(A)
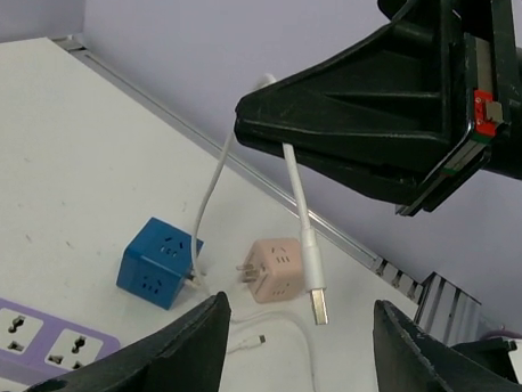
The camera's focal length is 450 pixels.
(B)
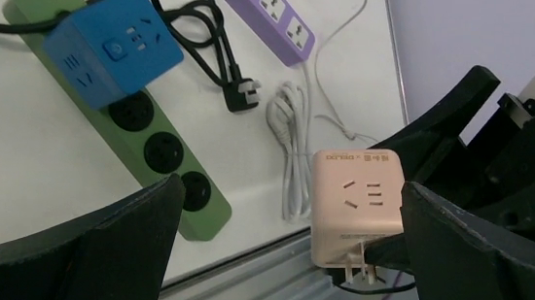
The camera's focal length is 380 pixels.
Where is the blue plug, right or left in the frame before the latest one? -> left
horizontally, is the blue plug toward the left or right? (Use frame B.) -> left
